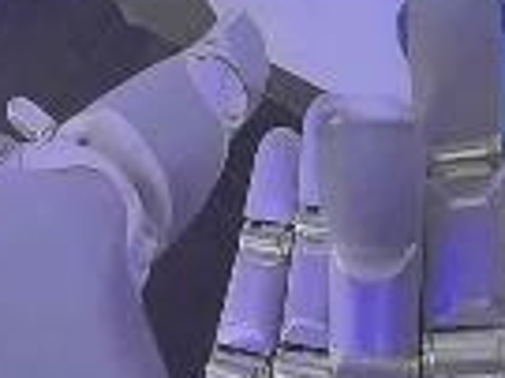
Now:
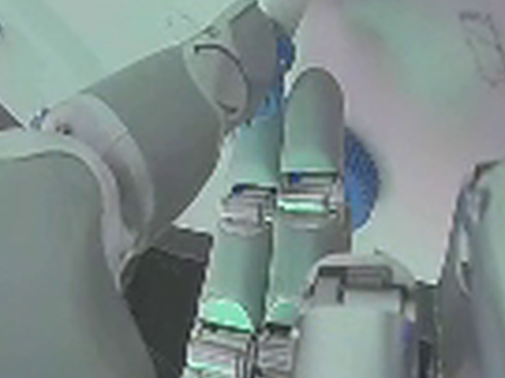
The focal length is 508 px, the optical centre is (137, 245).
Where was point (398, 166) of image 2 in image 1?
out of view
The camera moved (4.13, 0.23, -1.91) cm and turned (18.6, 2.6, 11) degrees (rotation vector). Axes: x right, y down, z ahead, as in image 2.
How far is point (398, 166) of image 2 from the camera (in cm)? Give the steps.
Match in image 1: out of view, so can't triangulate
Estimated depth ≈ 15.6 cm
